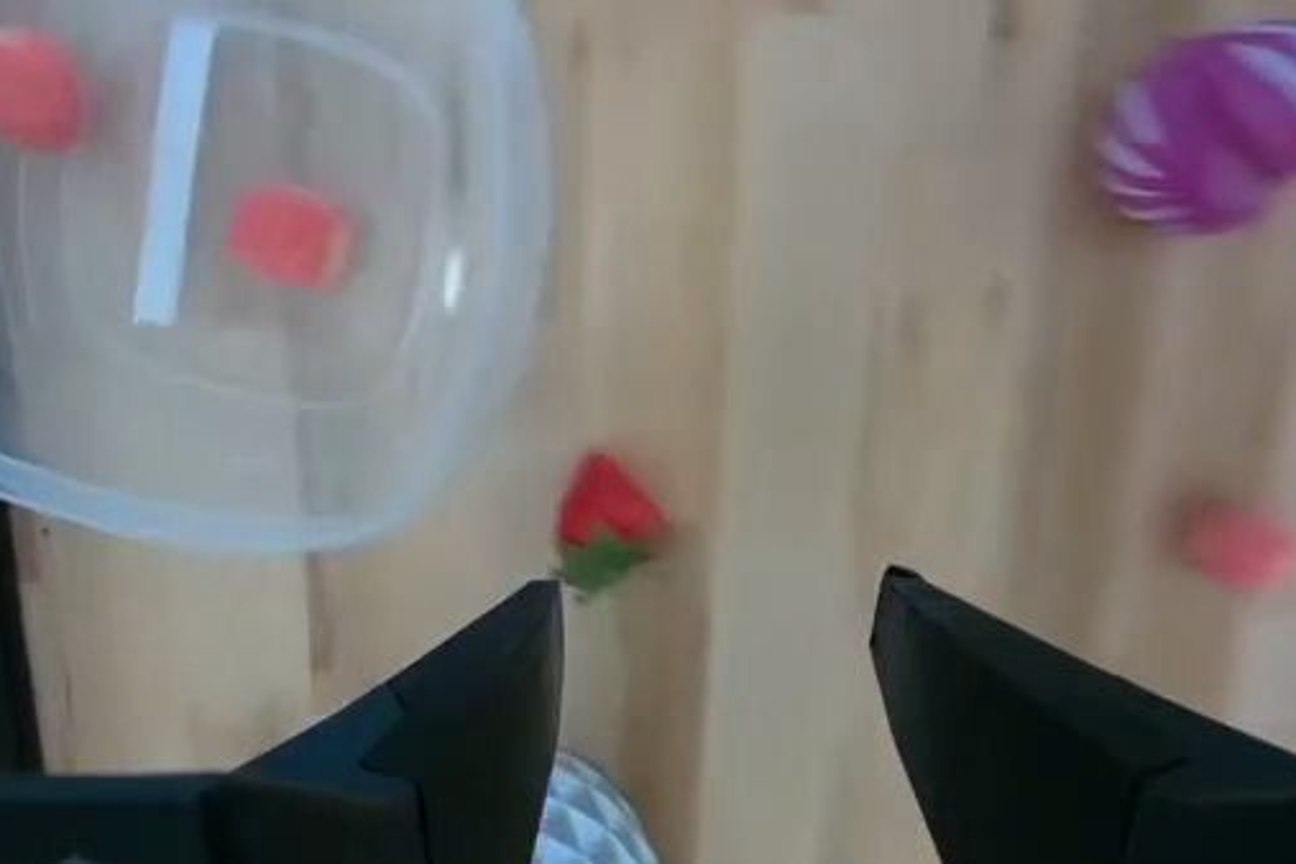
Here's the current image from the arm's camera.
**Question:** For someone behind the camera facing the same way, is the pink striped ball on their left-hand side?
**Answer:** no

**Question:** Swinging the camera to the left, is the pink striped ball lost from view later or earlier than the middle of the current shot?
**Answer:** earlier

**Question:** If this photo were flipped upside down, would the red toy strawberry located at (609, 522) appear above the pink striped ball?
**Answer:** yes

